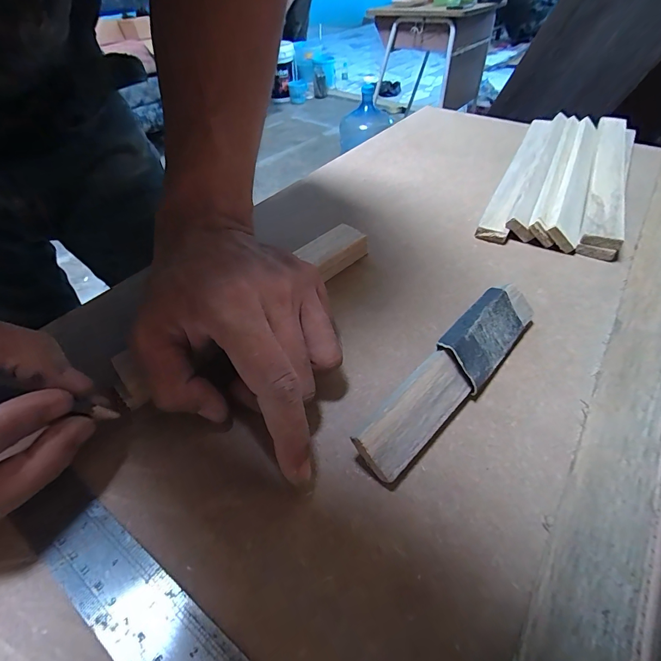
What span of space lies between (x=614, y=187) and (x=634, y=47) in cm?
30.5

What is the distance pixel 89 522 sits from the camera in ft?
0.539

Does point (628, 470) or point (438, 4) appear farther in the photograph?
point (438, 4)

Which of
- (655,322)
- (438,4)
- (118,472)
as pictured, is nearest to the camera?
(118,472)

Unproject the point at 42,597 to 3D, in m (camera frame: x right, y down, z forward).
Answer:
(-0.118, 0.109, 0.146)

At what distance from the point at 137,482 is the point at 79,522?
0.027 meters

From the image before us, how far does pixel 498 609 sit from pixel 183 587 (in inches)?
4.95

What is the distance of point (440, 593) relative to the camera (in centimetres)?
14.3

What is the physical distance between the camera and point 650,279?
244 millimetres

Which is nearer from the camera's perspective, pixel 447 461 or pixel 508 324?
pixel 447 461

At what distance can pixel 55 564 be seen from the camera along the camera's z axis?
0.503 feet

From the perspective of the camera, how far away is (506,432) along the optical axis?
7.42 inches

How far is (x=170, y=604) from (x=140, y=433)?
0.279 ft

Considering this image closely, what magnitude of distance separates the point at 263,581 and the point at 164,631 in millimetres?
39

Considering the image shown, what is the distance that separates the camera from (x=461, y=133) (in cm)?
51.0

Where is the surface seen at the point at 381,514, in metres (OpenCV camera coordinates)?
(0.024, 0.085, 0.164)

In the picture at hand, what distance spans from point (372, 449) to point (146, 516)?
0.110m

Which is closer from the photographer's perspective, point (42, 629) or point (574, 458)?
point (42, 629)

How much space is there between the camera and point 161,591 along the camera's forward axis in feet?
0.478

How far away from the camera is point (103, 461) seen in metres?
0.186

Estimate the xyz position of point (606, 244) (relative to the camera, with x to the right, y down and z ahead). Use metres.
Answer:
(0.213, -0.066, 0.275)

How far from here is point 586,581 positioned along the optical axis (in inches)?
5.22

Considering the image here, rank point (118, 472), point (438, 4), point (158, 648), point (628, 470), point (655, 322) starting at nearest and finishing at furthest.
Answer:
point (158, 648)
point (628, 470)
point (118, 472)
point (655, 322)
point (438, 4)
